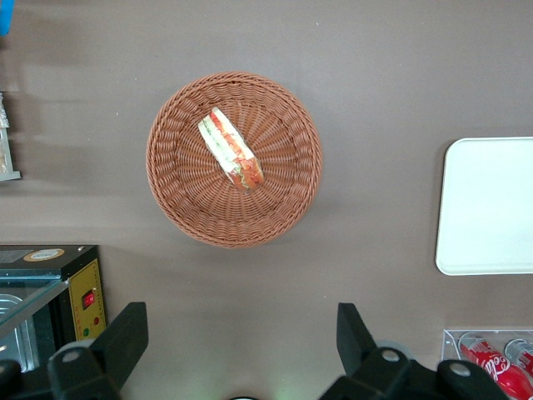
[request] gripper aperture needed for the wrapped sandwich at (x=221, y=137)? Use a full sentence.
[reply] The real width of the wrapped sandwich at (x=221, y=137) is roughly 5.1 cm.
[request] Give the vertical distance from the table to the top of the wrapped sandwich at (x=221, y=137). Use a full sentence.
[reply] Measured up from the table, the highest point of the wrapped sandwich at (x=221, y=137) is at 13.1 cm.
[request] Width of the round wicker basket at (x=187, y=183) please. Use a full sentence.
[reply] The real width of the round wicker basket at (x=187, y=183) is roughly 29.1 cm.
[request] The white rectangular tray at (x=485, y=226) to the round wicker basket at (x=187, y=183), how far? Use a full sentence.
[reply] The 3D distance between the white rectangular tray at (x=485, y=226) and the round wicker basket at (x=187, y=183) comes to 57.3 cm.
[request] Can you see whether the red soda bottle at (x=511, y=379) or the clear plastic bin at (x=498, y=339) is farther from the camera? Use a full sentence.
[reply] Of the red soda bottle at (x=511, y=379) and the clear plastic bin at (x=498, y=339), the one with the larger depth is the clear plastic bin.
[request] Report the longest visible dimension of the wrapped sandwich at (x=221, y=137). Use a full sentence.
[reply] The longest visible dimension of the wrapped sandwich at (x=221, y=137) is 15.1 cm.
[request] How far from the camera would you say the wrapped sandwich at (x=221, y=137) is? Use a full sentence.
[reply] The wrapped sandwich at (x=221, y=137) sits 50.4 cm from the camera.
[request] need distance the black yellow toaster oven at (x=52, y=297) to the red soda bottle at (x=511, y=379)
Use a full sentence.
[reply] Going straight from the black yellow toaster oven at (x=52, y=297) to the red soda bottle at (x=511, y=379) covers 76.7 cm.
